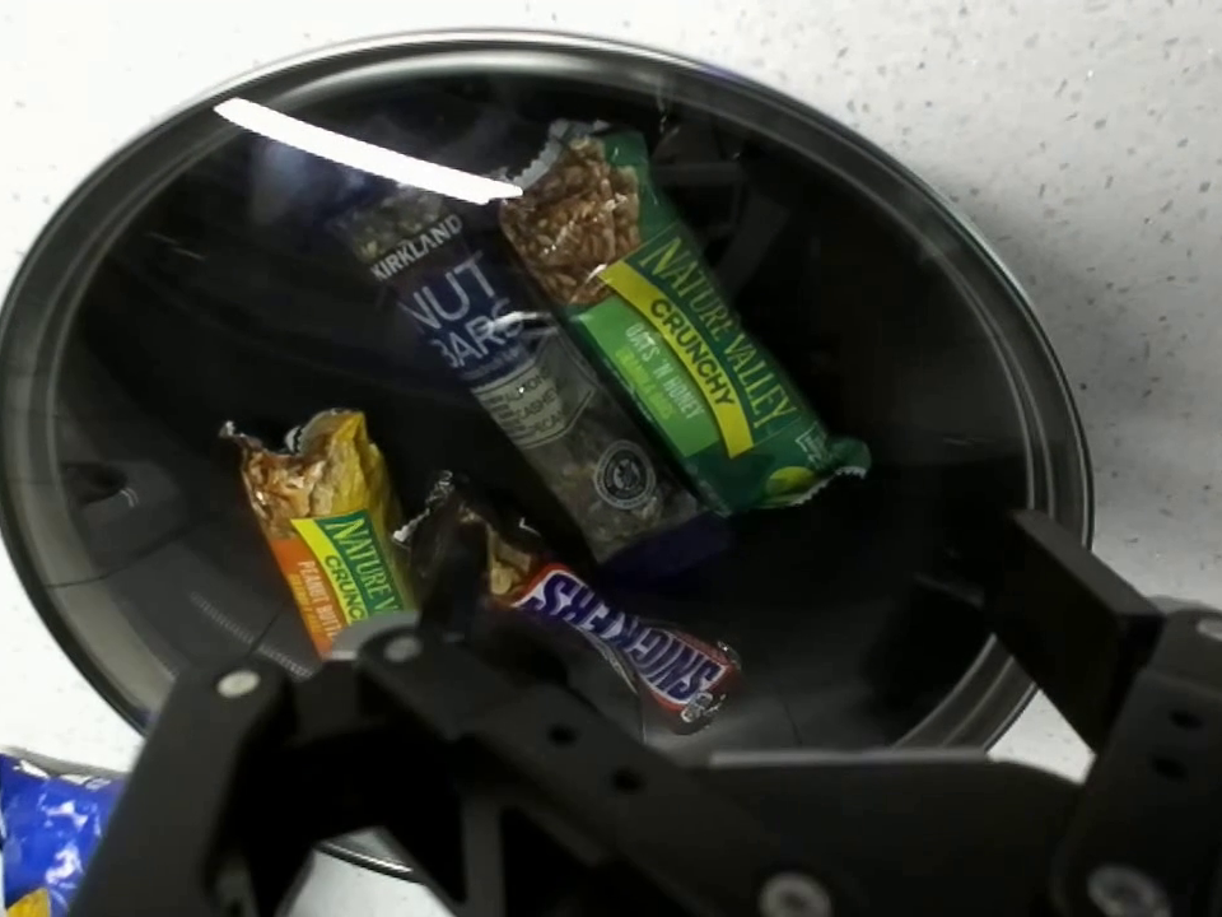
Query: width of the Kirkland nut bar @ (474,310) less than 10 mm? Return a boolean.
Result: False
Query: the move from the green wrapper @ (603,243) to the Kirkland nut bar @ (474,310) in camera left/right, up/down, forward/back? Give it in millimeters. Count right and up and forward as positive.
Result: [-34, -15, 13]
